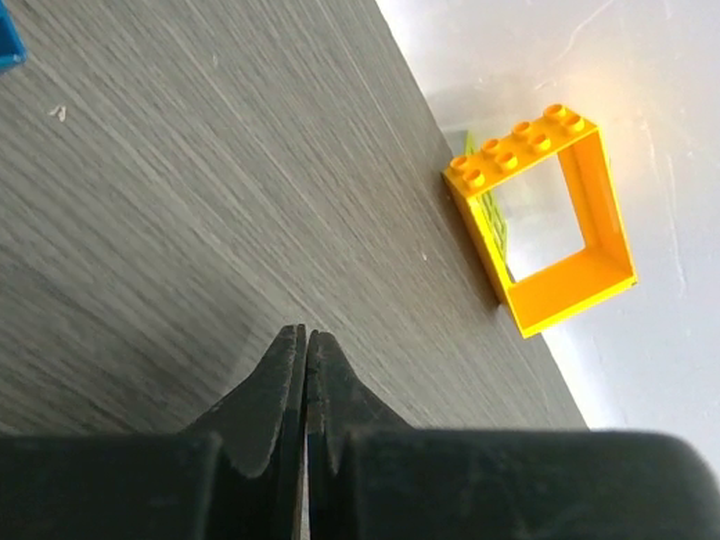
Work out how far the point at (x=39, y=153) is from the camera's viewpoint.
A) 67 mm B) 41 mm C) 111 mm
C
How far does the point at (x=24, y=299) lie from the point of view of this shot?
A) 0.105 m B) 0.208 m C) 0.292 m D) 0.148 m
A
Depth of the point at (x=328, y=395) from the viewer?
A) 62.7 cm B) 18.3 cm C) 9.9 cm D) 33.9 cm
C
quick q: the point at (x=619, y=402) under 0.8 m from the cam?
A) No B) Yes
B
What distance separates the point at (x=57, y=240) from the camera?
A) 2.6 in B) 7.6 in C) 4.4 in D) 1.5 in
C
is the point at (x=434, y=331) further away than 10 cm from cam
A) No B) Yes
B
